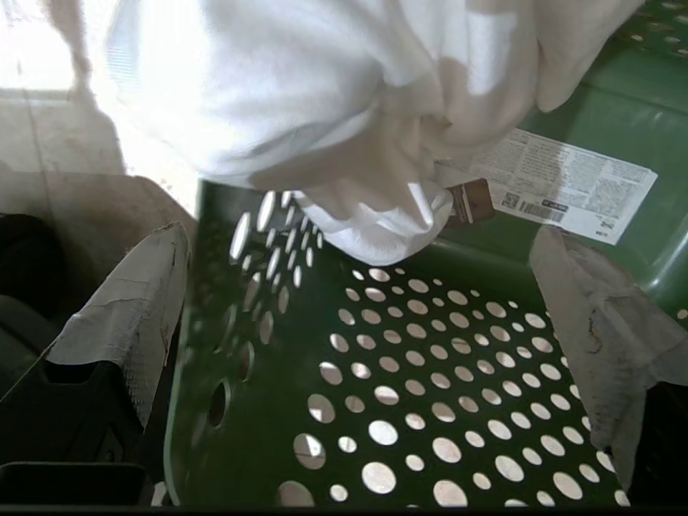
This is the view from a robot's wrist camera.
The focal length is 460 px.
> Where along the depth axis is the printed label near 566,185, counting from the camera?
~0.393 metres.
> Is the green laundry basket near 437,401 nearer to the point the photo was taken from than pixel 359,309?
Yep.
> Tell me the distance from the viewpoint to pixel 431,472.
~0.258 metres.
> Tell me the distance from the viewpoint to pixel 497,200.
~0.402 metres.
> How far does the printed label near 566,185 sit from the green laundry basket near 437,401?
~0.217 metres.
